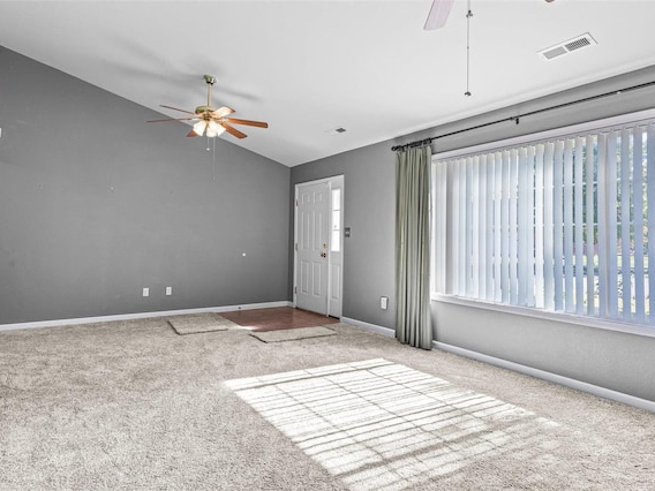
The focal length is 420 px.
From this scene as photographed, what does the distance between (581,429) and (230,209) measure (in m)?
5.84

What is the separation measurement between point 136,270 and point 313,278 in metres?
2.77

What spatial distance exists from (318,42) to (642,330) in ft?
11.5

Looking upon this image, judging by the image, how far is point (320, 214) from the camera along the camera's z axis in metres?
6.97

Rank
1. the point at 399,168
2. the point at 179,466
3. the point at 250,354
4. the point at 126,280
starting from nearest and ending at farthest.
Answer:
the point at 179,466, the point at 250,354, the point at 399,168, the point at 126,280

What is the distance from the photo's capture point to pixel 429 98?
4.29 m

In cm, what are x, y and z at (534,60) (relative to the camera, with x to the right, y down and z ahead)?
(164, -147, 331)

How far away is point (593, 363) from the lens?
340cm

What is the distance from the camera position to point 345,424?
2767 millimetres

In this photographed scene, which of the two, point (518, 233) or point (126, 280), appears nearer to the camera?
point (518, 233)

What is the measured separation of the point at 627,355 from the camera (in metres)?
3.20

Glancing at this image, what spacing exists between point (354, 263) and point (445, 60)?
3242mm

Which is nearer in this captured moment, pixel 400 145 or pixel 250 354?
pixel 250 354

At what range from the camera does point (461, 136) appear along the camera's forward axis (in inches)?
179

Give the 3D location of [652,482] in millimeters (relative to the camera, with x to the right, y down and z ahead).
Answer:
(1649, 1204, 2114)

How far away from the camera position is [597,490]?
2.03 metres

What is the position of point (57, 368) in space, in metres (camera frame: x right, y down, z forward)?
(-2.48, 1.13, 3.84)

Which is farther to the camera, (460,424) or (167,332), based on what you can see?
(167,332)

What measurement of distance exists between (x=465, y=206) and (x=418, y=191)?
631 mm

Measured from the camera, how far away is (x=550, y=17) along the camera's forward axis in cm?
282

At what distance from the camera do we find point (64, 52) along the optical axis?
5087 mm

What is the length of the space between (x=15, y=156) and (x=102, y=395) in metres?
3.95

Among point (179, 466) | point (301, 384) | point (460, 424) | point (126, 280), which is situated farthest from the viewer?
point (126, 280)
